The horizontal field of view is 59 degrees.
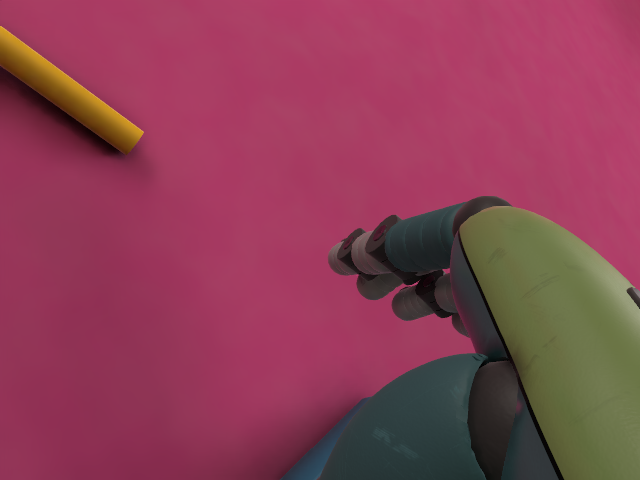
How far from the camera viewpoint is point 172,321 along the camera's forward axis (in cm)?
32.9

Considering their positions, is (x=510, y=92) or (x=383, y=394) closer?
(x=383, y=394)

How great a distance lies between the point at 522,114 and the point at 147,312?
529mm

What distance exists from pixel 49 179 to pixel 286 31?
24.8 centimetres

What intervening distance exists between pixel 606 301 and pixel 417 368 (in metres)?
0.035

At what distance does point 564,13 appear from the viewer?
877 mm

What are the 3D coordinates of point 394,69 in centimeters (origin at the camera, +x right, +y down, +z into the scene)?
(7.3, -16.7, 55.1)

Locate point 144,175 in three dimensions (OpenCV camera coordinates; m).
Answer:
(-0.109, -0.040, 0.351)

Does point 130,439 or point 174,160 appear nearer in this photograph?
point 130,439

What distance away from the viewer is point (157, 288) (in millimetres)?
330

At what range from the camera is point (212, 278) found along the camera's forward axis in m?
0.354

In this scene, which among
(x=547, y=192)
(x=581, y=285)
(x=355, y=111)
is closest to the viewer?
(x=581, y=285)

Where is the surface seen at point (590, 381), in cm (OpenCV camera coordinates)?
(3.9, 2.1, 8.2)

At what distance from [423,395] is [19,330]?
0.248 meters

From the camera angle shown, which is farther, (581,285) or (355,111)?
(355,111)

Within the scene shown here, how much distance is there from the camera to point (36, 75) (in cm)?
31.2

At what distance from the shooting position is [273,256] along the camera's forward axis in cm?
38.8

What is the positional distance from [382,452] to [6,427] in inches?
9.17

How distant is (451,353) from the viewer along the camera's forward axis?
1.505 ft

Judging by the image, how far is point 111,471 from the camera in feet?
0.927

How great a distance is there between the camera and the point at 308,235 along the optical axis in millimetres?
413

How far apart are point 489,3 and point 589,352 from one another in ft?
2.437

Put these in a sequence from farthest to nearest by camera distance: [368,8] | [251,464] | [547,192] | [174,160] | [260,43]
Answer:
1. [547,192]
2. [368,8]
3. [260,43]
4. [174,160]
5. [251,464]
